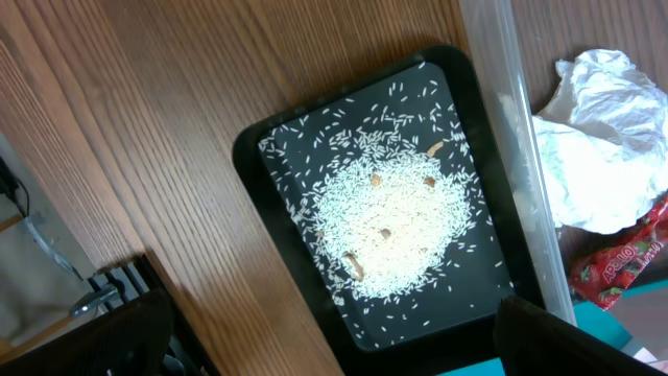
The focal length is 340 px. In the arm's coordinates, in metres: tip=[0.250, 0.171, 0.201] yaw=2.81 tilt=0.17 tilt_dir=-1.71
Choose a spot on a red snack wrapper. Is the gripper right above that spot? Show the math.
Red snack wrapper: at (603, 273)
Where the gripper would land: (344, 155)
Gap right in the image ≈ 0.219 m
Gap up in the image ≈ -0.087 m
Image right, in the arm's axes = (cos(yaw), sin(yaw)) = (cos(2.81), sin(2.81)) = (-0.946, 0.326)
Image up, in the arm's axes = (-sin(yaw), cos(yaw)) = (-0.326, -0.946)
Move = gap right × image right + gap up × image up = 0.219 × (-0.946, 0.326) + (-0.087) × (-0.326, -0.946) = (-0.179, 0.154) m
Target = tip + move = (0.250, 0.171) + (-0.179, 0.154) = (0.071, 0.325) m
Length of the move = √((-0.179)² + 0.154²) = 0.236 m
Lined up (within 0.02 m)? 0.236 ≥ 0.02, so no
